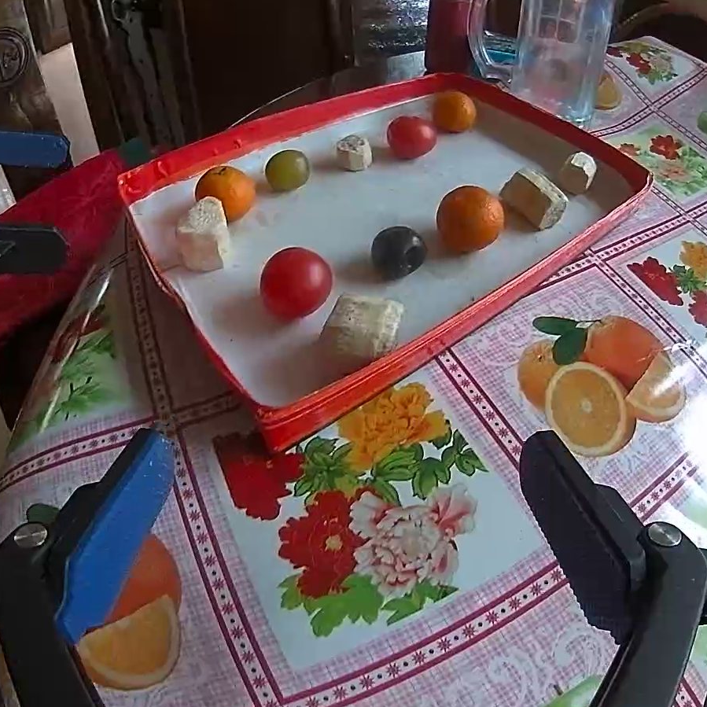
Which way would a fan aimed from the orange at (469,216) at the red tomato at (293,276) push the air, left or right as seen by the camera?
left
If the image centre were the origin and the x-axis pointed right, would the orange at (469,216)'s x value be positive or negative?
positive
